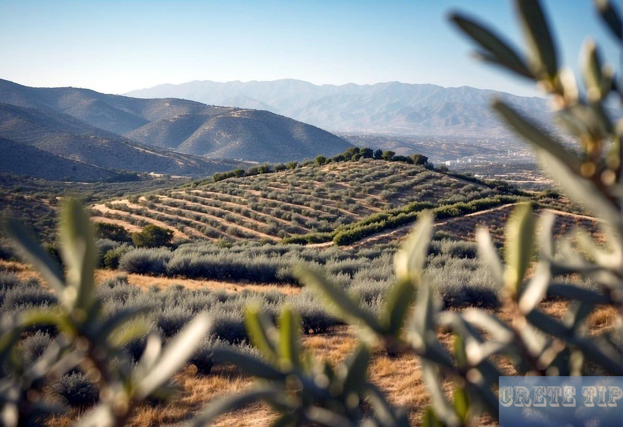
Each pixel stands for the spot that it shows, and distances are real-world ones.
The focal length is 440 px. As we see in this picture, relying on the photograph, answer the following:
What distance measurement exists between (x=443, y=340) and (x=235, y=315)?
9.82ft

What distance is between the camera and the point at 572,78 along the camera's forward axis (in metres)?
0.59

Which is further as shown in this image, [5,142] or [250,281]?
[5,142]

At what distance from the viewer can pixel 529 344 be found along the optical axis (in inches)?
31.7

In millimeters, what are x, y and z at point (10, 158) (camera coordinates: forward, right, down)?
(57094, -39387, -7192)

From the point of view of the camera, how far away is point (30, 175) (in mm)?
56094

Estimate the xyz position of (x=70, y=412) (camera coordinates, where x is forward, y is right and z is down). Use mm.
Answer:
(4113, -2266, 1872)

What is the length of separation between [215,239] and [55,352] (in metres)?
22.6

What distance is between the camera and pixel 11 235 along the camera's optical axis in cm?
68

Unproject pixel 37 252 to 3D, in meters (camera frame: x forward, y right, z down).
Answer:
(0.70, -0.44, 0.06)

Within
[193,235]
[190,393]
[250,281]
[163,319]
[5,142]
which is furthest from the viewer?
[5,142]

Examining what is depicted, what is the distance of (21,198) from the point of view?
102 ft

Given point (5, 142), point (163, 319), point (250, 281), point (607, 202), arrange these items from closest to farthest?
point (607, 202)
point (163, 319)
point (250, 281)
point (5, 142)

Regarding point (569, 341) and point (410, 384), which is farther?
point (410, 384)

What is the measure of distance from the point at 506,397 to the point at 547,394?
237 mm

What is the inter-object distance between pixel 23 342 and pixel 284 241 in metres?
14.5

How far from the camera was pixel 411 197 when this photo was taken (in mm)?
29391

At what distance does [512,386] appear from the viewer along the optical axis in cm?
125

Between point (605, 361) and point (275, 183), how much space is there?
32913 millimetres

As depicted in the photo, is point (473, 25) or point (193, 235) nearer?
point (473, 25)

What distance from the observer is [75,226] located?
0.59 metres

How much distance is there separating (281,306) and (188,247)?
9721 mm

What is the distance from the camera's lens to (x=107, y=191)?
47.2 metres
